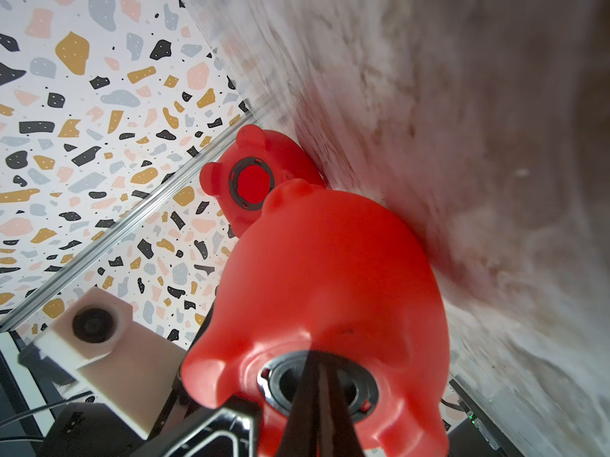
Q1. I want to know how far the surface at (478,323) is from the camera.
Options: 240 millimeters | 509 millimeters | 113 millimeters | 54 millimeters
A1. 113 millimeters

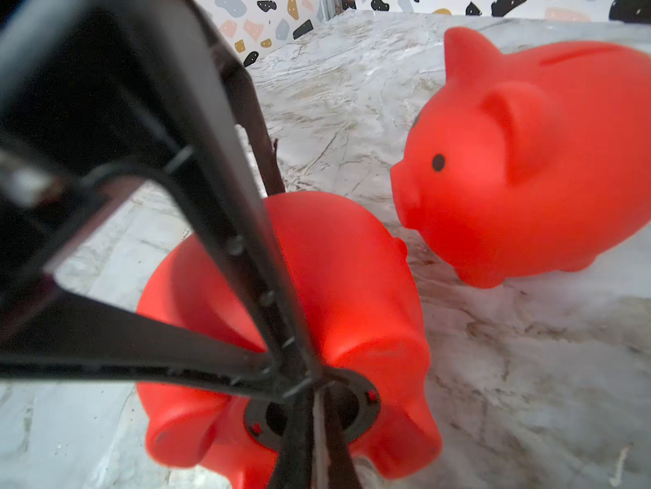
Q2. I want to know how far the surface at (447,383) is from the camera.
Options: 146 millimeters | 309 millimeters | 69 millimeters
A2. 146 millimeters

